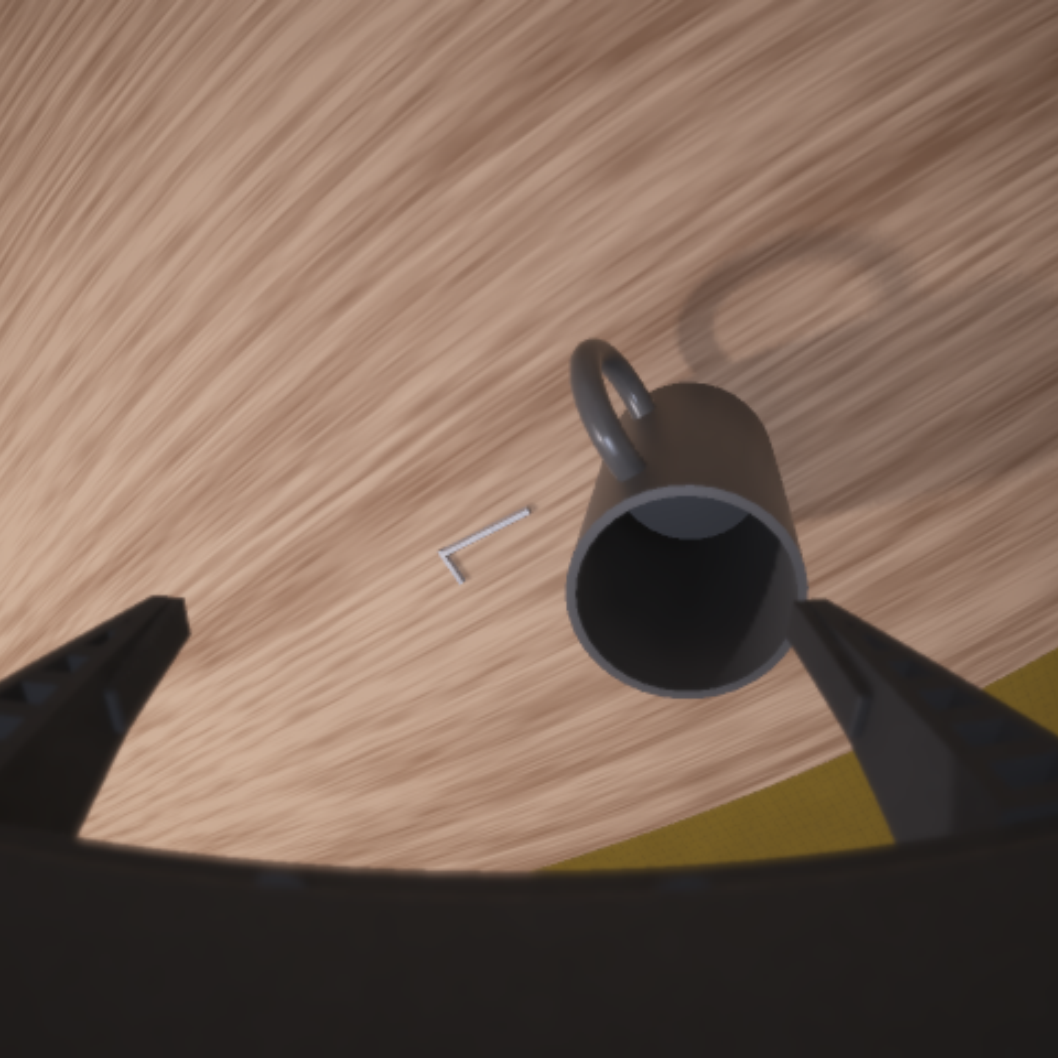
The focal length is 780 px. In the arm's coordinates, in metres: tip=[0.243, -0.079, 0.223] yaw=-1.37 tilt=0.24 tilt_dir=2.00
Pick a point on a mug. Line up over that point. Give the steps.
Mug: at (679, 558)
Going straight down, the gripper lands at: (608, 358)
Offset right in the image ≈ 0.036 m
Offset up in the image ≈ -0.074 m
Image right, in the arm's axes = (cos(yaw), sin(yaw)) = (cos(-1.37), sin(-1.37)) = (0.199, -0.980)
Image up, in the arm's axes = (-sin(yaw), cos(yaw)) = (0.980, 0.199)
Move = offset right × image right + offset up × image up = 0.036 × (0.199, -0.980) + (-0.074) × (0.980, 0.199) = (-0.065, -0.050) m
Target = tip + move = (0.243, -0.079) + (-0.065, -0.050) = (0.178, -0.129) m
Length of the move = √((-0.065)² + (-0.050)²) = 0.082 m
Lined up before the move (within 0.02 m)? 0.082 ≥ 0.02, so no
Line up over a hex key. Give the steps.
Hex key: at (474, 538)
Going straight down, the gripper lands at: (608, 358)
Offset right in the image ≈ -0.054 m
Offset up in the image ≈ -0.084 m
Image right, in the arm's axes = (cos(yaw), sin(yaw)) = (cos(-1.37), sin(-1.37)) = (0.199, -0.980)
Image up, in the arm's axes = (-sin(yaw), cos(yaw)) = (0.980, 0.199)
Move = offset right × image right + offset up × image up = -0.054 × (0.199, -0.980) + (-0.084) × (0.980, 0.199) = (-0.093, 0.036) m
Target = tip + move = (0.243, -0.079) + (-0.093, 0.036) = (0.150, -0.043) m
Length of the move = √((-0.093)² + 0.036²) = 0.100 m
Lined up before the move (within 0.02 m)? 0.100 ≥ 0.02, so no
